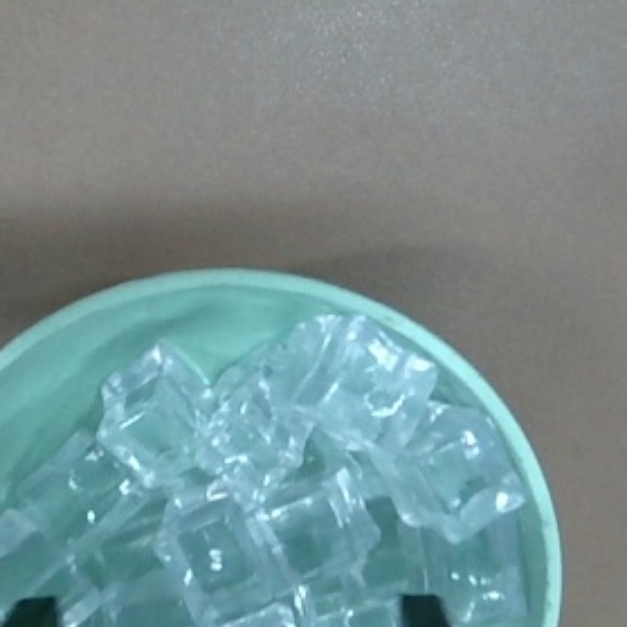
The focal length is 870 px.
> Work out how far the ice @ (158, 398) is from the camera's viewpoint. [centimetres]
17.6 cm
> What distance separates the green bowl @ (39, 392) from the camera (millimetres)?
175 mm
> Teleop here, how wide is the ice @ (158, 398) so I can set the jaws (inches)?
1.0 in
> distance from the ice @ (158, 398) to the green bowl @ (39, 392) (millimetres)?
24 mm
